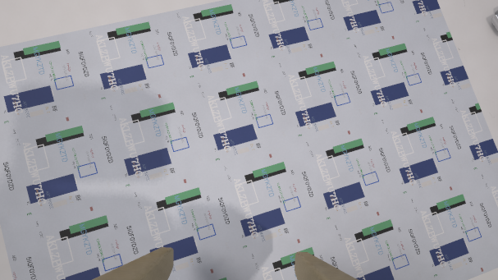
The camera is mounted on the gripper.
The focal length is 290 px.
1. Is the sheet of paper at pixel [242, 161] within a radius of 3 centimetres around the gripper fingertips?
nope
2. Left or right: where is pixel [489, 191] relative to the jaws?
right
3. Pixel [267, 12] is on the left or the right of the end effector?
right
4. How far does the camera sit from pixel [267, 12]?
18.3 centimetres
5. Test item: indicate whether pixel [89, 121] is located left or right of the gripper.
left
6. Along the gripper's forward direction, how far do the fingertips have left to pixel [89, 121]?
3.8 centimetres
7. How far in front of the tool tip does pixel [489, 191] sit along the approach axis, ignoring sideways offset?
5.8 centimetres
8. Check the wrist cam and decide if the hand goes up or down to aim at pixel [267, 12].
up
